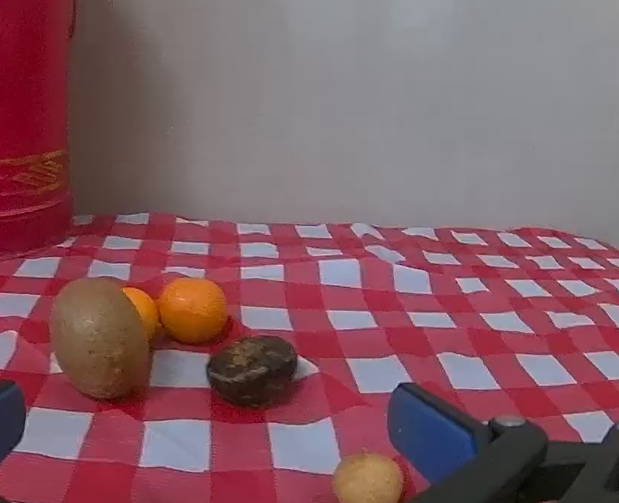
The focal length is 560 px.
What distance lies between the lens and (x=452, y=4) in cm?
52.7

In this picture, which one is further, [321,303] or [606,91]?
[606,91]

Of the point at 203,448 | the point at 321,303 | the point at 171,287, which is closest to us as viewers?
the point at 203,448

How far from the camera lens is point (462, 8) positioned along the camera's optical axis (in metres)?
0.530

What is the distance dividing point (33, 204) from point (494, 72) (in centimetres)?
46.9

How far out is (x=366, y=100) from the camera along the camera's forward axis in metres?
0.546

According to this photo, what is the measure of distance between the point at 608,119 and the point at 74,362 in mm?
628

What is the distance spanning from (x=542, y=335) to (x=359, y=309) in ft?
0.429

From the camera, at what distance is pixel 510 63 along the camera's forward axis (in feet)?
1.824

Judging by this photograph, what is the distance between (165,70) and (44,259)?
0.727 feet

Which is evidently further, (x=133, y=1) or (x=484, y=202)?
(x=484, y=202)

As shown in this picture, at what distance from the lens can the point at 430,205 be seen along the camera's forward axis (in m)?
0.590

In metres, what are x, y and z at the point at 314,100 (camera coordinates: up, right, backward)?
(0.147, 0.007, -0.537)

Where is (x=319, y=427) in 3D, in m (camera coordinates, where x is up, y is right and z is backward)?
(-0.079, 0.006, -0.248)

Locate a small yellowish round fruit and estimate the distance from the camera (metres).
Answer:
(368, 483), 0.192 metres

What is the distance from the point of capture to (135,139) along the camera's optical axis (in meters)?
0.520

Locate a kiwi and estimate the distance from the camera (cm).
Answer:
(103, 340), 23.0 cm

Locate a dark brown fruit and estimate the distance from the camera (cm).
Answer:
(251, 370), 25.1 cm

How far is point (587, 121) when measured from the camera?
1.938 ft

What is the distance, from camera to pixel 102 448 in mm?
215
